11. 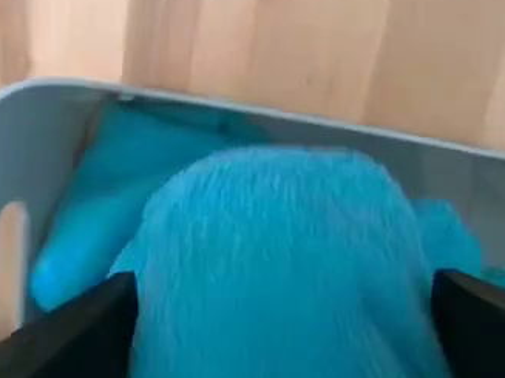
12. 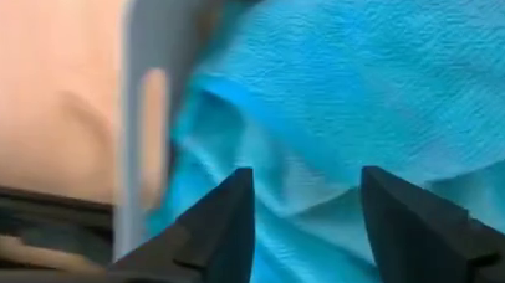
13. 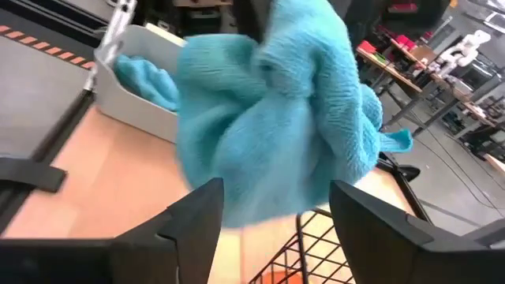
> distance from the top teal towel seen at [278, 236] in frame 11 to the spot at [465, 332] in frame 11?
38 mm.
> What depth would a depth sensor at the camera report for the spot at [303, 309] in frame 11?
94 mm.
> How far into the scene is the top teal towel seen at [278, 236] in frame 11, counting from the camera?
98 mm.
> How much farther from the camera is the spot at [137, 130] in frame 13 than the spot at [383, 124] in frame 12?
213 mm.
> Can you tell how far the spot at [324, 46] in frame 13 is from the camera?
107 mm.
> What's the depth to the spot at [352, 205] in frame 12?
161 mm.
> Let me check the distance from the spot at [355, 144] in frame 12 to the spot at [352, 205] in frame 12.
29 mm.
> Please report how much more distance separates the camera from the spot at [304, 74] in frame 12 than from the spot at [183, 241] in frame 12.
74 mm.
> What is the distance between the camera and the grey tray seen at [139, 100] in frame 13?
321 mm.
